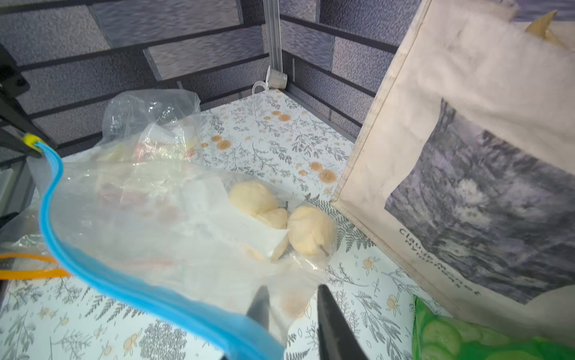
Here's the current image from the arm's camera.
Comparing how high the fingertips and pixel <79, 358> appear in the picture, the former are higher.
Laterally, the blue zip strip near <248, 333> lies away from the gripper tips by 0.6 in left.
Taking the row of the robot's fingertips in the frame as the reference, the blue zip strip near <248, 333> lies below it.
